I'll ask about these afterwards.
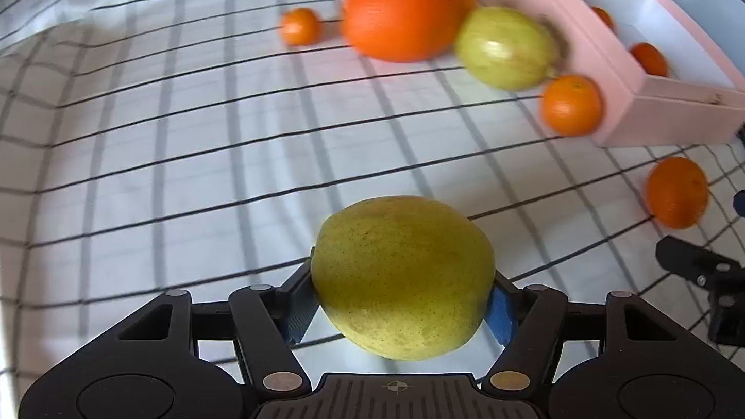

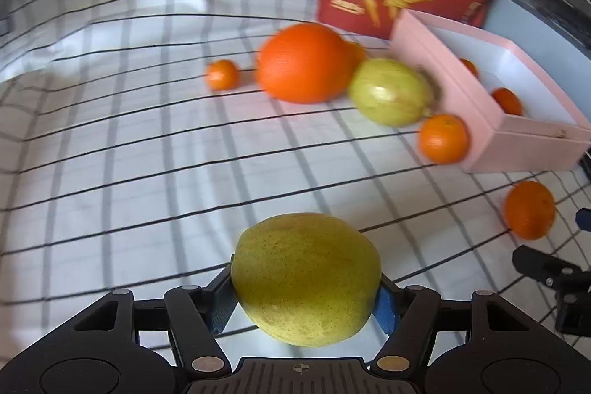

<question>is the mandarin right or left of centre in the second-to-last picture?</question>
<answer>right</answer>
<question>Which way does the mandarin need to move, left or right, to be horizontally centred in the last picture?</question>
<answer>left</answer>
